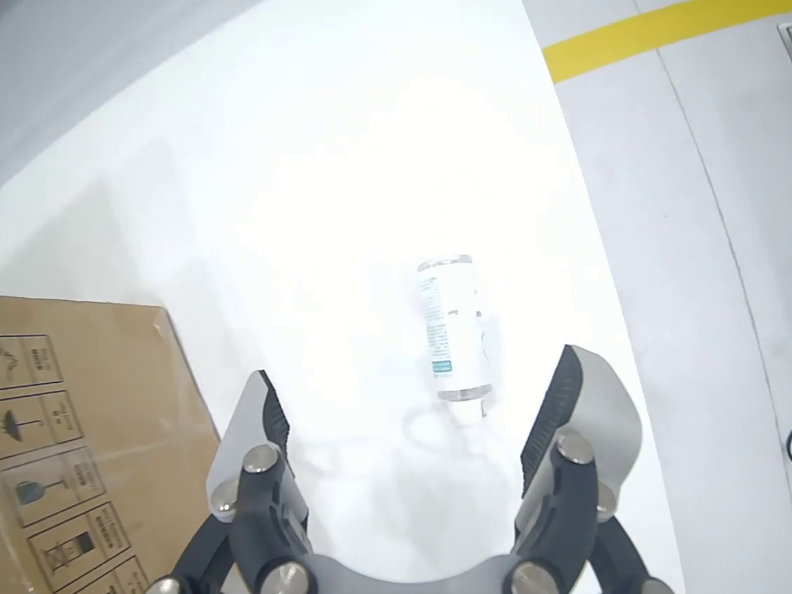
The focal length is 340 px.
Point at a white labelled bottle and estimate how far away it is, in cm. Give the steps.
Location: (450, 291)
Edge pixels: (445, 258), (468, 423)
Apparent size = √((468 − 445)² + (423 − 258)²) = 167 px
Physical size ≈ 11.2 cm
Distance from the camera = focal length × physical size ÷ apparent size = 340 × 11.2 ÷ 167 = 22.8 cm
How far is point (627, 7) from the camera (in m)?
0.768
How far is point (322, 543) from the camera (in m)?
0.291
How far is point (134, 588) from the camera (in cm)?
18.8
